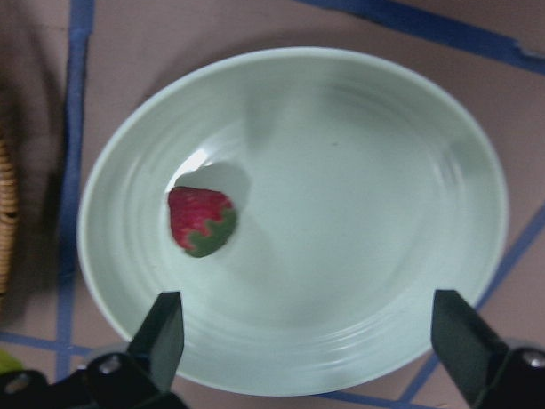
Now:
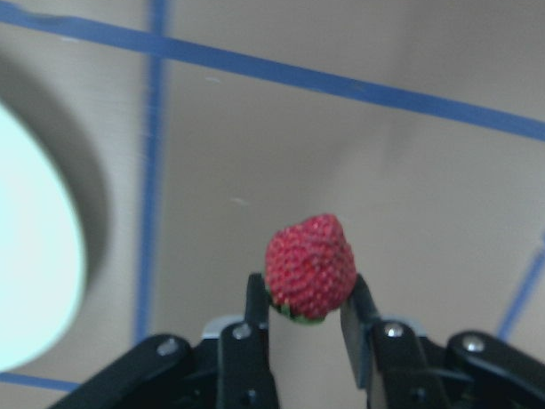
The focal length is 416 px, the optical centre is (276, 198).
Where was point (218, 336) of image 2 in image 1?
on the gripper
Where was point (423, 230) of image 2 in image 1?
out of view
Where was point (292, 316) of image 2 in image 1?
moved
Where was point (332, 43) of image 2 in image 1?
out of view
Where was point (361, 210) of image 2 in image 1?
out of view
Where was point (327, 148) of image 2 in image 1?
out of view
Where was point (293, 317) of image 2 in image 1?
moved
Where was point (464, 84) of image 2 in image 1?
out of view
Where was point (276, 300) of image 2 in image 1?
moved
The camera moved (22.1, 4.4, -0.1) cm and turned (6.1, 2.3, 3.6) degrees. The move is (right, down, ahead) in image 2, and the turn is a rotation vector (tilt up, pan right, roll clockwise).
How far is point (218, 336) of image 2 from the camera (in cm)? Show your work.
Match in image 1: it moves with the camera, so can't triangulate
Estimated depth ≈ 11.2 cm
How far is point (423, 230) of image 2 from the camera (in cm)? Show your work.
Match in image 1: out of view, so can't triangulate
Estimated depth ≈ 24.5 cm
